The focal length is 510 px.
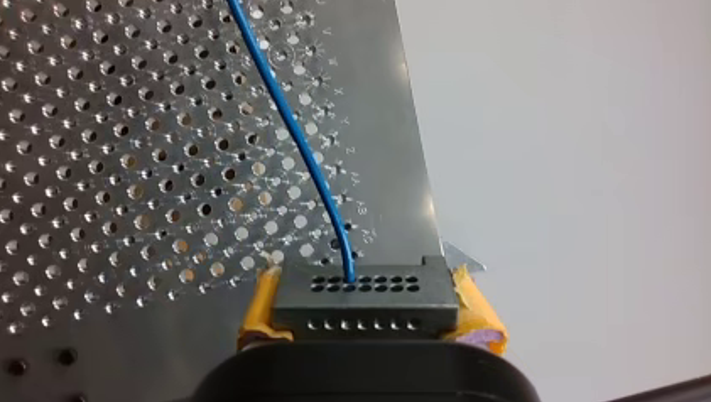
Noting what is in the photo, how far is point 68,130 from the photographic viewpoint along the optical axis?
0.326 metres

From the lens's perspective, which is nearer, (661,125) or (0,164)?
(0,164)

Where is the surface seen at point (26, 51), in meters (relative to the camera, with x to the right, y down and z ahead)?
(-0.207, -0.094, 0.323)

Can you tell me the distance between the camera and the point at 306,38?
34.1cm

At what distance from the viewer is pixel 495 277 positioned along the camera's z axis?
388mm

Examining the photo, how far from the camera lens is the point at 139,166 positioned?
330 mm

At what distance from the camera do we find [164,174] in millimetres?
332

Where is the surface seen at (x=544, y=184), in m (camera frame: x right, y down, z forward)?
(0.144, -0.012, 0.388)

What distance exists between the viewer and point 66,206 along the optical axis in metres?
0.327

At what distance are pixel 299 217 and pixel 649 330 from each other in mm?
296

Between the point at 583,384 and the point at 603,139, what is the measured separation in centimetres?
19.4

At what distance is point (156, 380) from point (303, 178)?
0.537 feet

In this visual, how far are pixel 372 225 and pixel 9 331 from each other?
0.795ft

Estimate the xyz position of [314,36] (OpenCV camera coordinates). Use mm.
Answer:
(-27, -109, 342)

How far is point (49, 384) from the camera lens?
0.324 m

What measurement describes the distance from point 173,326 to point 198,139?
0.406 ft

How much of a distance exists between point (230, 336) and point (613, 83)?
1.104ft

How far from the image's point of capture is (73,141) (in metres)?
0.326

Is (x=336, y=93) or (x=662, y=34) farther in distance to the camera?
(x=662, y=34)

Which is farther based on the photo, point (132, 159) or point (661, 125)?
point (661, 125)

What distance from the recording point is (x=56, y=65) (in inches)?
12.81
